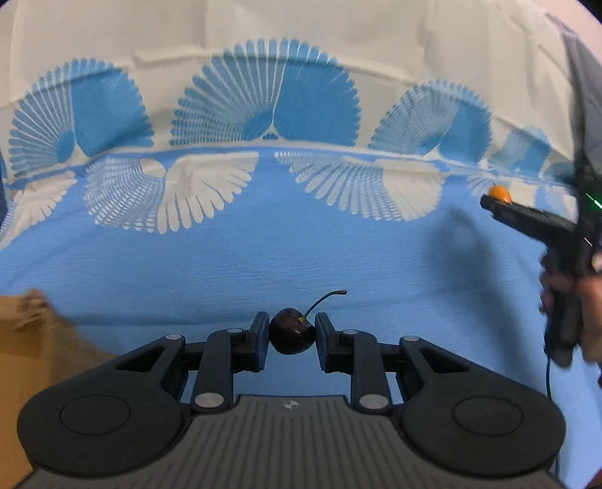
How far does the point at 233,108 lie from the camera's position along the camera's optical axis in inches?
12.97

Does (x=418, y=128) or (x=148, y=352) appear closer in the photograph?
(x=148, y=352)

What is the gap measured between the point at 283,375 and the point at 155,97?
35.5 centimetres

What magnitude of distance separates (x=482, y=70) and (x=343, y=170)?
0.335 m

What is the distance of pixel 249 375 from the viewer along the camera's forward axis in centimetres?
21.5

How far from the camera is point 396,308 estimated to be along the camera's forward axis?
266 millimetres

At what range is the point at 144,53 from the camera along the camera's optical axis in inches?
9.77

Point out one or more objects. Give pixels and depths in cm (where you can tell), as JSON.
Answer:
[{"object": "dark cherry", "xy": [292, 336], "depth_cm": 13.2}, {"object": "blue cloth", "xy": [263, 256], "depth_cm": 28.4}, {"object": "kumquat", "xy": [499, 193]}]

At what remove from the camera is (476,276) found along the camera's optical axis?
302mm

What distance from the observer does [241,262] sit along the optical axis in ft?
0.910

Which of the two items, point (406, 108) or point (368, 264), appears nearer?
point (368, 264)

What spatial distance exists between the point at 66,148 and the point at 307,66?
0.366 metres

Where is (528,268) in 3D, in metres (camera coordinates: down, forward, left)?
(0.027, 0.320, -0.362)

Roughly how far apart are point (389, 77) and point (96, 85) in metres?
0.413

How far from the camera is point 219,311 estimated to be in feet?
0.806

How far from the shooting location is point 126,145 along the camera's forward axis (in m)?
0.324

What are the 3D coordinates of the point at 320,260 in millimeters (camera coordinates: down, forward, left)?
(10, 289, -27)

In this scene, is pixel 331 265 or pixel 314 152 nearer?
pixel 331 265
